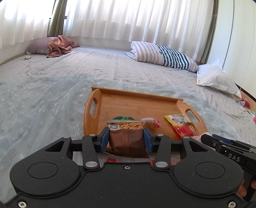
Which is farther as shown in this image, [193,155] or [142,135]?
[142,135]

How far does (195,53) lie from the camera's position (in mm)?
1626

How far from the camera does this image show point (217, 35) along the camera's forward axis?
122.1cm

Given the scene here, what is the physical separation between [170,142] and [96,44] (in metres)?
1.717

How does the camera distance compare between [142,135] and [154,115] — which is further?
[154,115]

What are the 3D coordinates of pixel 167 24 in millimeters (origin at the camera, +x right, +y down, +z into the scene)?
(580, -1115, 1420)

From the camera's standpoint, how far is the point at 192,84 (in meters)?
0.890

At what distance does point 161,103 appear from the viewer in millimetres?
455

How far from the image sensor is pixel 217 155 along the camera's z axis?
0.056 metres

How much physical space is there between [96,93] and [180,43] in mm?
1724

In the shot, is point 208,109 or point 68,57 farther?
point 68,57

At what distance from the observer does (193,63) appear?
52.07 inches

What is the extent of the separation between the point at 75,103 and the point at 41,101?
11.3 cm

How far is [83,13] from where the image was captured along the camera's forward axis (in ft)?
4.090

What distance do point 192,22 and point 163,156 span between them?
6.747ft

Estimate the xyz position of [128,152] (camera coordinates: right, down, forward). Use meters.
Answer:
(0.001, 0.060, 0.130)

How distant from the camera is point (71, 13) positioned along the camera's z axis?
119.6 centimetres
